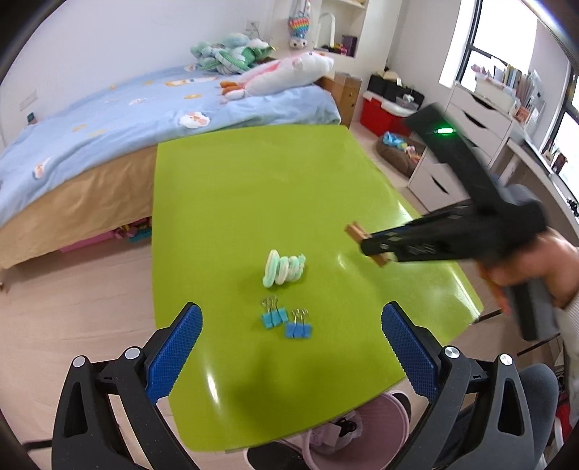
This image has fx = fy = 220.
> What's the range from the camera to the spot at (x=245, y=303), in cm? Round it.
Estimated at 23 centimetres.
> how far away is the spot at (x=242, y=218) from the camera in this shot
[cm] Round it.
Around 31 centimetres.
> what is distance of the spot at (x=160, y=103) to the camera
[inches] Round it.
Close to 23 inches.
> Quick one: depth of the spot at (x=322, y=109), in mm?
536 millimetres or so.
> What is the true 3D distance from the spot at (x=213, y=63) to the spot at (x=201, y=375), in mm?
Approximately 1340 millimetres.
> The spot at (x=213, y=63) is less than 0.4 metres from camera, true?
nope
